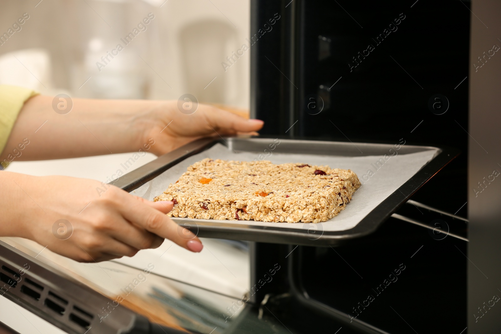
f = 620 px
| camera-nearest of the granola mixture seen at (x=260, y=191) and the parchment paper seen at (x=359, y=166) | The granola mixture. |
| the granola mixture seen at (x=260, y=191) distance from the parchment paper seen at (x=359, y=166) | 158 mm. |
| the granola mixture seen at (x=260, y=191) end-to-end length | 212 mm. |
